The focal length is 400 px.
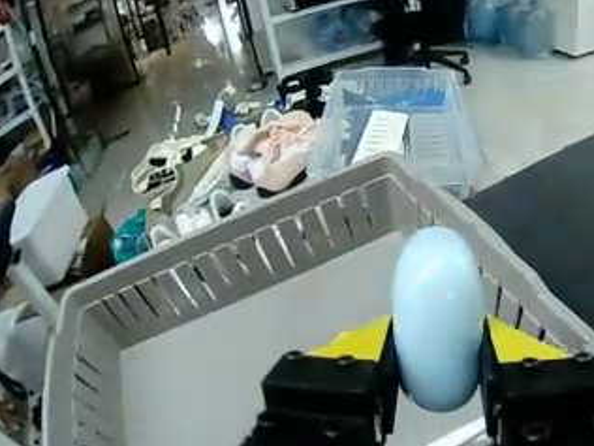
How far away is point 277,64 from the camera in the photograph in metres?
2.85

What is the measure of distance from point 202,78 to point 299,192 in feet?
13.01

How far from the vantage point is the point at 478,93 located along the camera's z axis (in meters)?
2.10

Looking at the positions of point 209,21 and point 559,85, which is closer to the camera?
point 559,85

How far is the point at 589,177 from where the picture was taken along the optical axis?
1.064 ft

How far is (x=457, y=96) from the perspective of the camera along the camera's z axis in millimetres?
651

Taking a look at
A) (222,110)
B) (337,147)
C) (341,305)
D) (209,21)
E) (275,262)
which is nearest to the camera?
(341,305)

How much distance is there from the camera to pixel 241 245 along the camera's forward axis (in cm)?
34.0

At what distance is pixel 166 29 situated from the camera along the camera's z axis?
13.685 ft

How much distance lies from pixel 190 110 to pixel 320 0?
1414mm

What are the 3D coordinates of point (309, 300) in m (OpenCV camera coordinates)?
(0.008, 0.066, 0.342)

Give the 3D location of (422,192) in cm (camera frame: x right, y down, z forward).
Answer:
(9.3, -2.2, 28.5)

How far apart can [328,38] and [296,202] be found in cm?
294.5

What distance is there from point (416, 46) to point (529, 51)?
0.85 metres

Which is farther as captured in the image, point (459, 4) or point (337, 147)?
point (459, 4)

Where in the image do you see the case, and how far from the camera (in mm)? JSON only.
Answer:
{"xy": [437, 315], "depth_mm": 86}

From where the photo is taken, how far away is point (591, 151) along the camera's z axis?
0.35m

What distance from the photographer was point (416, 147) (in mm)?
661
